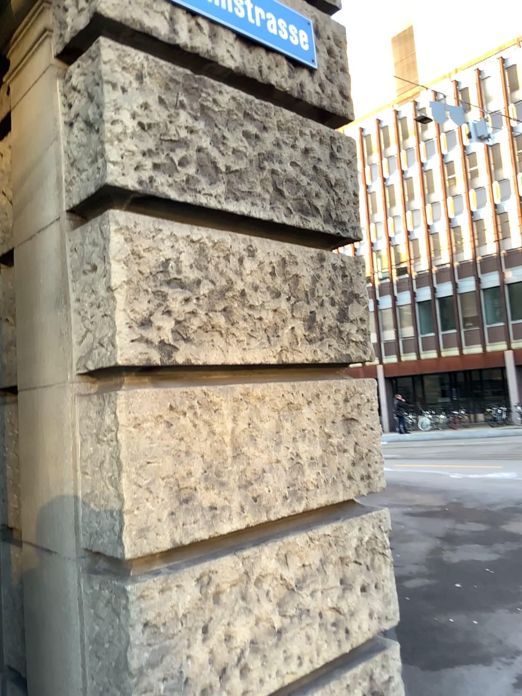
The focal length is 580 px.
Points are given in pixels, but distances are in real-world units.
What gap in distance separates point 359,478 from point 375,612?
19.1 inches

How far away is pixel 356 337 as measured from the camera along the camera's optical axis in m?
2.26

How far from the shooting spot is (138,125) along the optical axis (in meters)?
1.72

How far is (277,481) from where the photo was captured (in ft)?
6.23

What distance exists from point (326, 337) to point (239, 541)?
792 millimetres

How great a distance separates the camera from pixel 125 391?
1.62m

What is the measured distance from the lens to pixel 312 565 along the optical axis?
195 centimetres

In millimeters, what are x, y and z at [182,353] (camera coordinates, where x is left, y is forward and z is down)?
(231, 1710, 39)

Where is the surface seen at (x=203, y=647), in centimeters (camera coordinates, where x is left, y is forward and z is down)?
(16, 163, 87)

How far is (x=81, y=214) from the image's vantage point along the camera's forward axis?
1.68 meters

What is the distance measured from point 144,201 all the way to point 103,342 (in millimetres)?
468

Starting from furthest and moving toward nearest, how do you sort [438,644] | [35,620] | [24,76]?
[438,644], [24,76], [35,620]

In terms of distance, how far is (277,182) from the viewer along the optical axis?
209 cm

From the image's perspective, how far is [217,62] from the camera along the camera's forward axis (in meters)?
1.96

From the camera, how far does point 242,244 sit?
1.93m

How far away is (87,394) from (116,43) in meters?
1.08

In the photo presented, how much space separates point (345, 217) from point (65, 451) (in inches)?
54.0

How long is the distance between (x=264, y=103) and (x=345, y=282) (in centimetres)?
73

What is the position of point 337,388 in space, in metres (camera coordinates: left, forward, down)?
(-0.29, 2.15, 0.18)

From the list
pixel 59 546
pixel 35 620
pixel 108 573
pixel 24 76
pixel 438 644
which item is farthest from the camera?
pixel 438 644

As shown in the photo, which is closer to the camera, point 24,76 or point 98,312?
point 98,312

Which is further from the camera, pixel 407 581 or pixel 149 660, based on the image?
pixel 407 581

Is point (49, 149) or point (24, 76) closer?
point (49, 149)
